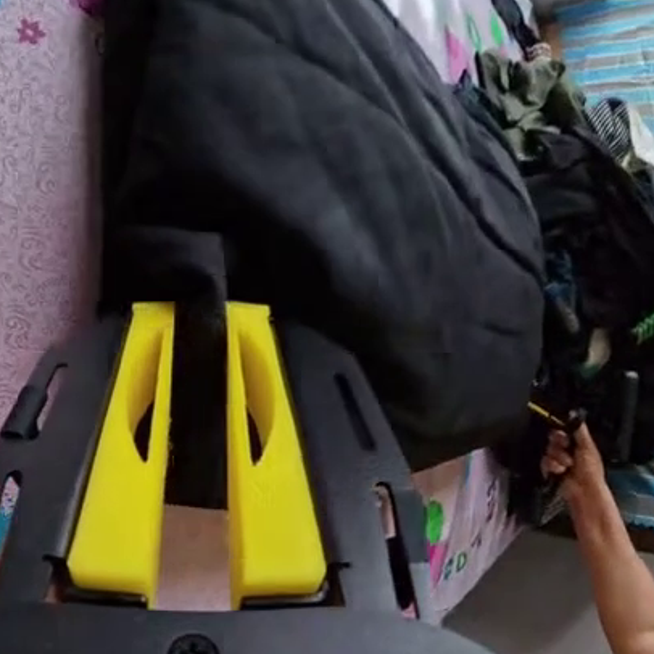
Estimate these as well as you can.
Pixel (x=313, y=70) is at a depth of 230 millimeters.
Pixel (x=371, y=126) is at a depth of 260 millimeters.
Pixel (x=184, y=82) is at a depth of 176 millimeters.
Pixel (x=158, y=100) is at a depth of 175 millimeters.
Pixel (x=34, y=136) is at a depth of 198 millimeters.
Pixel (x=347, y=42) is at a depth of 252 millimeters.
